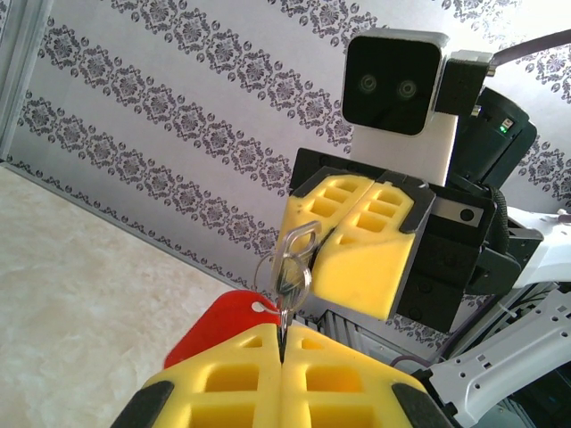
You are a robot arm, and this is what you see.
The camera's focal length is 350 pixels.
I'd like the distance from the camera to the surface at (417, 203). Give it in centimeters.

The surface at (417, 203) sits about 14.1 cm away.

From the surface at (37, 402), how far is the surface at (310, 171), in centimeters?

Somewhere around 34.3 cm.

How far away does the surface at (37, 402) sit from the point where this was shot, in centimeters?

About 32.6 cm from the camera.

Give the depth of the surface at (310, 171) relative to the camera. Give it in centimeters.

Its depth is about 18.8 cm.

Please tell me the depth of the surface at (274, 25) as seen from the camera. Give it in centimeters.

Depth: 56.5 cm.

Tell me the distance between the surface at (254, 124) and the surface at (417, 203). Give it in centimeters.

roughly 51.8 cm

